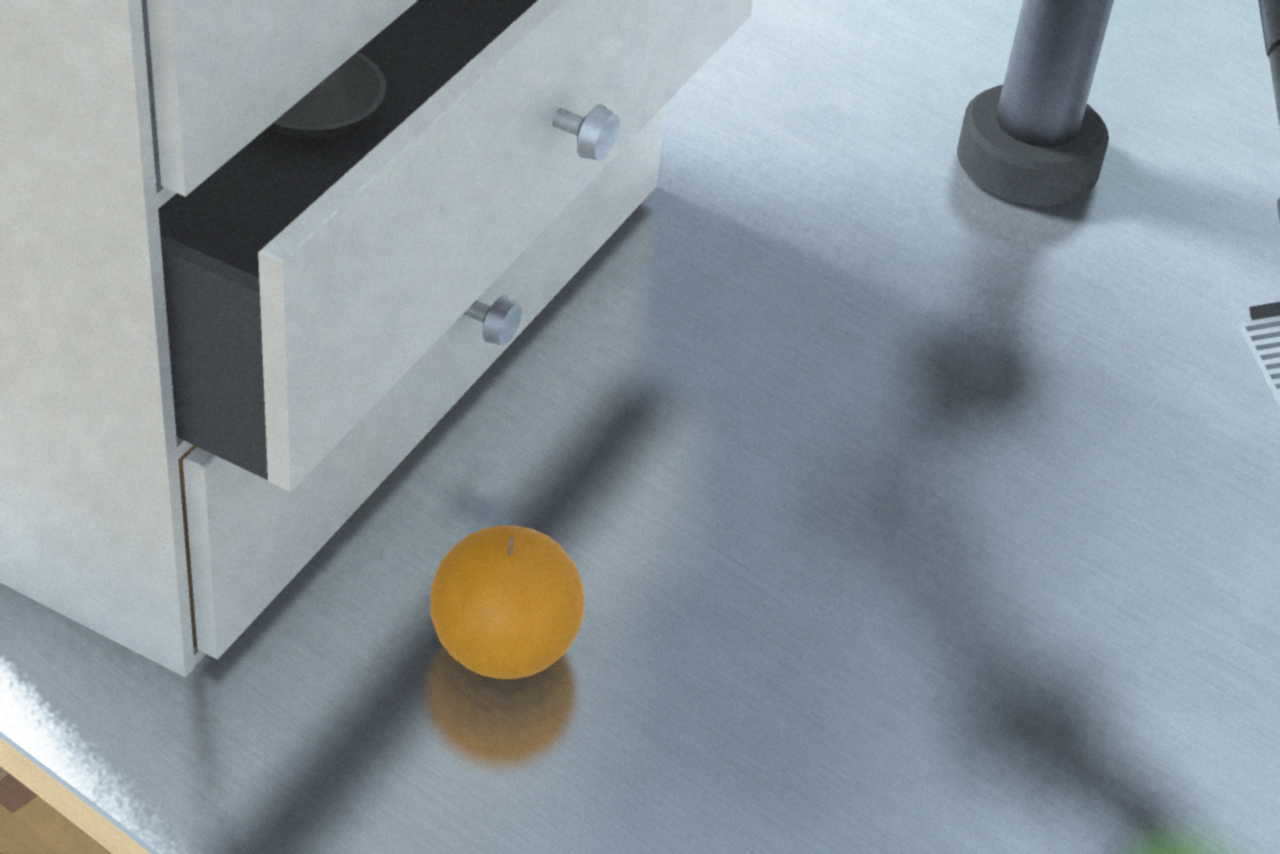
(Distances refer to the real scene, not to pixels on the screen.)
The direct distance between the spot at pixel (764, 513) and the spot at pixel (358, 189) works out to 37.2 centimeters.
Between the spot at pixel (1080, 397) and the spot at pixel (389, 799), the nearer to the camera turns out to be the spot at pixel (389, 799).
The spot at pixel (764, 513) lies at roughly 125.6 centimeters from the camera.
